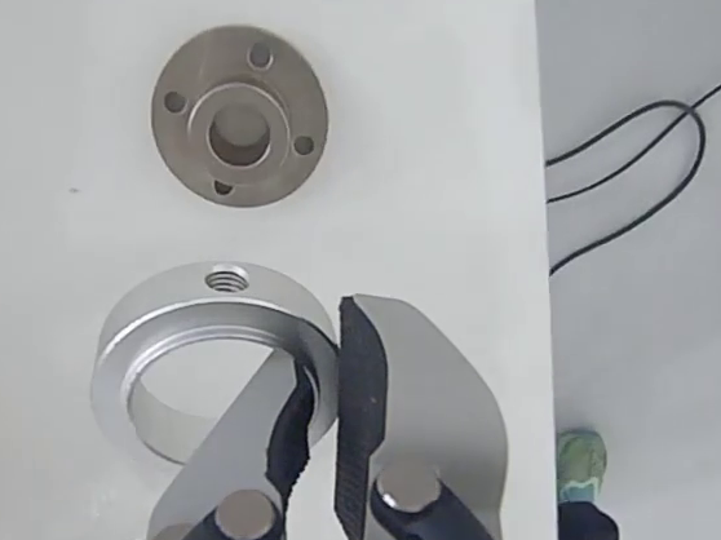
Prompt: Does the grey steel flange at (x=239, y=113) exceed the width that fits between gripper fingers opened to 10cm? Yes or no?
Response: No.

Prompt: Is the grey round flange at (x=204, y=301) supposed to come closer to the camera or go farther from the camera to get to the grey steel flange at (x=239, y=113)?
Response: farther

Prompt: Which direction on screen, down or up, brings the grey round flange at (x=204, y=301) to the grey steel flange at (x=239, y=113)?
Response: up

